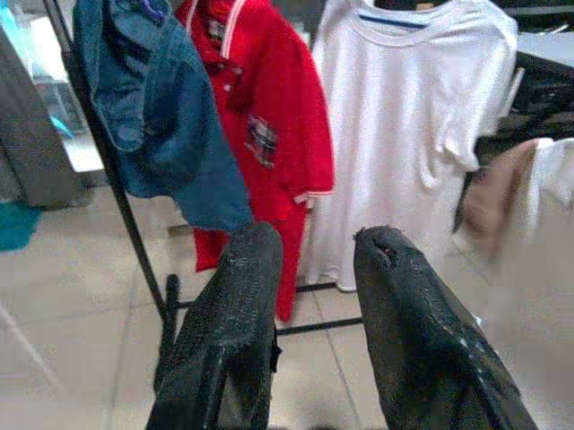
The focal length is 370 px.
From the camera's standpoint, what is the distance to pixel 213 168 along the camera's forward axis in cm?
62.2

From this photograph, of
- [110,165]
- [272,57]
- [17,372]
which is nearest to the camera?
[272,57]

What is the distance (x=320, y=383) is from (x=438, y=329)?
894 millimetres

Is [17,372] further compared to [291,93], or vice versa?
[17,372]

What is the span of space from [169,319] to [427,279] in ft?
3.326

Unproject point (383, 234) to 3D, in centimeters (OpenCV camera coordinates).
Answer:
(2.2, 0.5, 8.6)

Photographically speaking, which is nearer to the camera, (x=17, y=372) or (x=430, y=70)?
(x=430, y=70)

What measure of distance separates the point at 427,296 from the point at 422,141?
68.4 cm

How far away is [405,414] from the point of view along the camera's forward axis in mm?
66

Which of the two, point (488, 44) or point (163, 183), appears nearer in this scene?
point (488, 44)

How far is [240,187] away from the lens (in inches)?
25.44

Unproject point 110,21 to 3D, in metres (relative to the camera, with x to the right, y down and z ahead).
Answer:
(-0.264, -0.283, 0.532)

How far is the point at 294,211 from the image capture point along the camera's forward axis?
67.0 cm

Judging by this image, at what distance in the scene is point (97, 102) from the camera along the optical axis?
0.563 m

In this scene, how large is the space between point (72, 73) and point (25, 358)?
0.788 m

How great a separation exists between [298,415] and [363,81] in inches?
28.77

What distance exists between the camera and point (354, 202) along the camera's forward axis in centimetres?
83.6

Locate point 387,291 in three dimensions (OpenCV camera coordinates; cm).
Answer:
(1.9, 1.5, 7.2)

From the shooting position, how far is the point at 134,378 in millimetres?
890

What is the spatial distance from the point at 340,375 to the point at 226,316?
2.983 feet

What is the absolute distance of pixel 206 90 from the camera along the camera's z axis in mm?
528

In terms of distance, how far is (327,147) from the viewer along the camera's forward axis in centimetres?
56.7

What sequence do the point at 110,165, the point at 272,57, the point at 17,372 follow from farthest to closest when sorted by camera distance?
the point at 17,372, the point at 110,165, the point at 272,57
